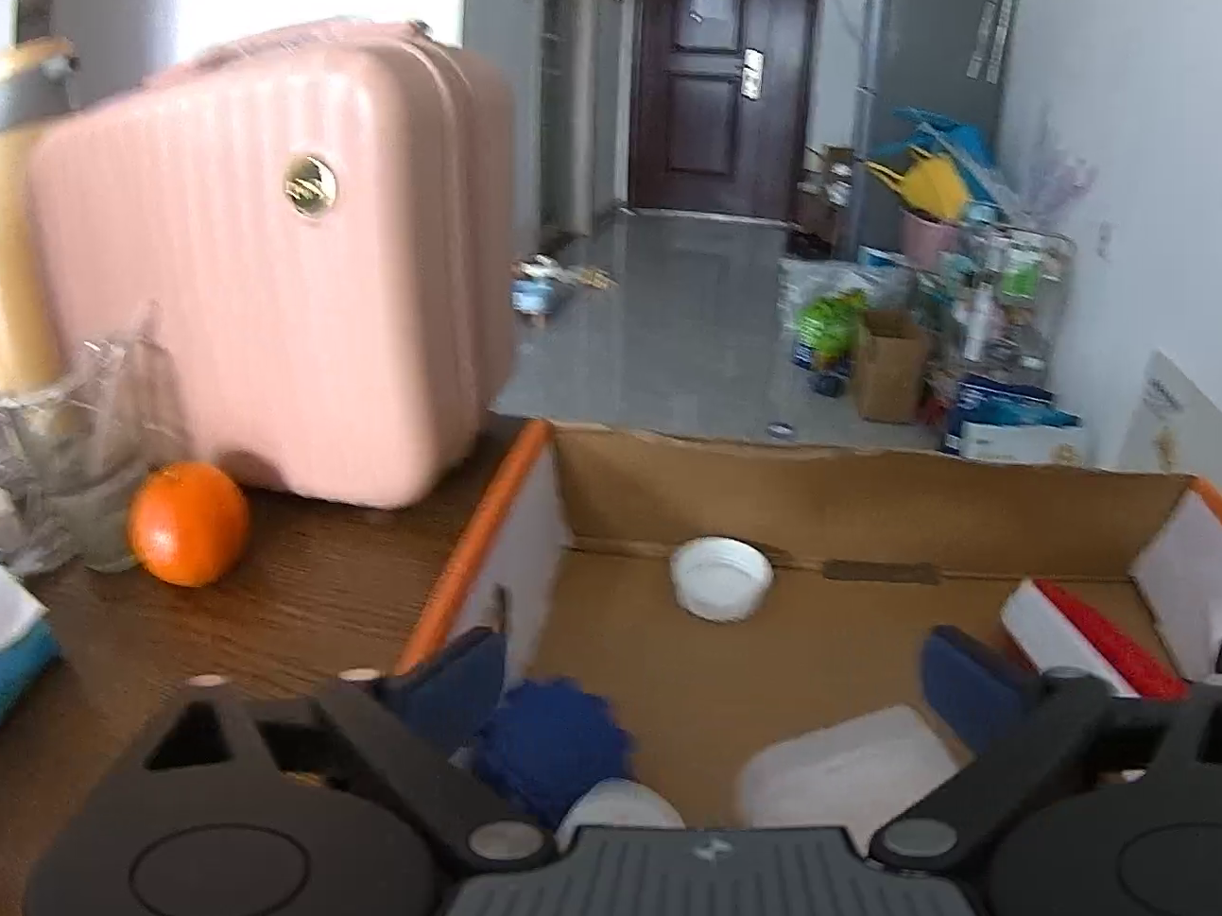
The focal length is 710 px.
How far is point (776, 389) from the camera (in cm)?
232.9
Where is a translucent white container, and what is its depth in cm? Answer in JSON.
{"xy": [843, 768], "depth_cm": 19.0}
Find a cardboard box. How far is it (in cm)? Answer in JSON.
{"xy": [541, 493], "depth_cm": 28.9}
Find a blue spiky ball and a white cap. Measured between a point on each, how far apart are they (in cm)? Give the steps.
Blue spiky ball: pixel (555, 749), depth: about 20.4 cm
White cap: pixel (722, 578), depth: about 30.4 cm
Difference across the image: about 6.6 cm
Depth difference = 30.4 - 20.4 = 10.0 cm
Distance = sqrt(difference across the image^2 + depth difference^2) = sqrt(6.6^2 + 10.0^2) = 12.0 cm
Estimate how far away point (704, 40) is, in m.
3.837
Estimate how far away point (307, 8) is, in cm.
197.7
